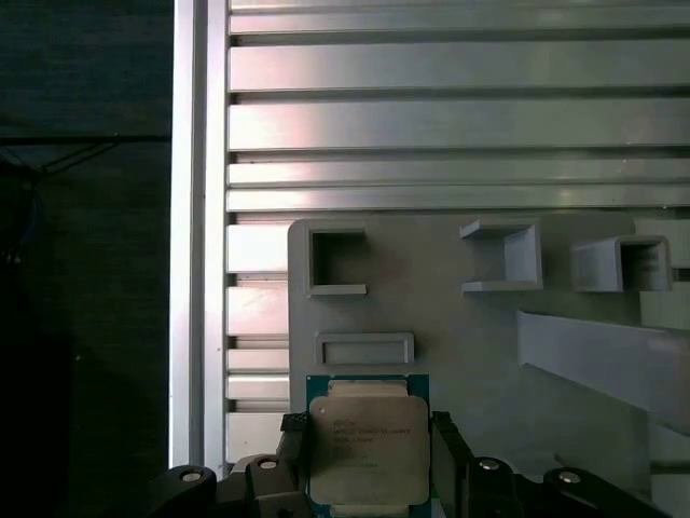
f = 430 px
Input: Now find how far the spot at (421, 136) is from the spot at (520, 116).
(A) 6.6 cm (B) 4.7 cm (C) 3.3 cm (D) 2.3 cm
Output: A
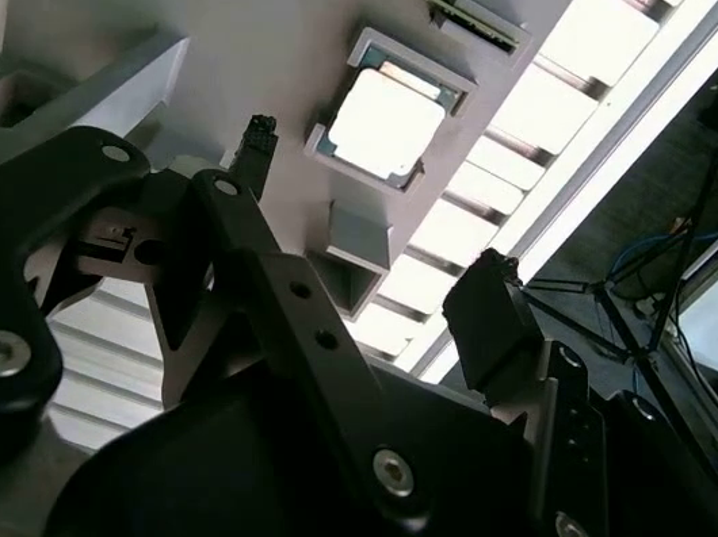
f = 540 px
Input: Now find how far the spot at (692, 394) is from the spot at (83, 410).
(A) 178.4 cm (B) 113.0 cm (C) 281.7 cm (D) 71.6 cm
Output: B
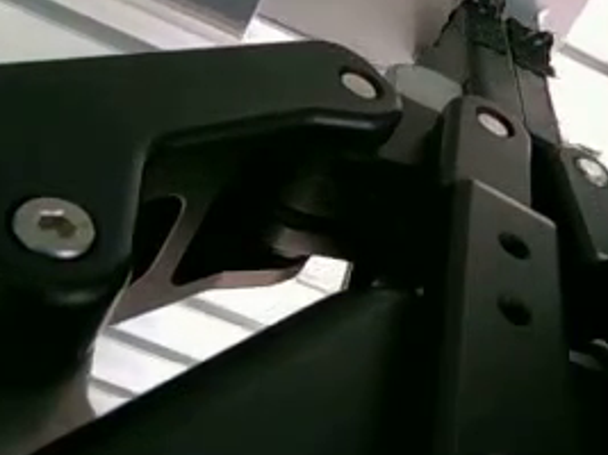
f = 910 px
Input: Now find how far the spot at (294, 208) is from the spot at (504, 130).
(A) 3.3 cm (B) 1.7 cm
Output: A
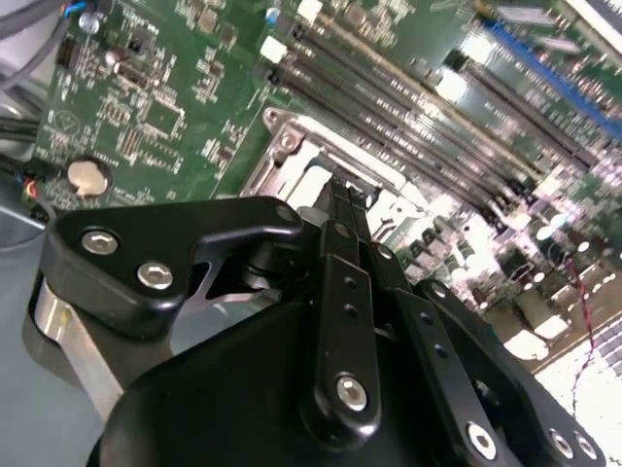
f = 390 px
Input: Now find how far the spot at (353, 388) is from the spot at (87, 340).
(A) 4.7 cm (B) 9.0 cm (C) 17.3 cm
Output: A
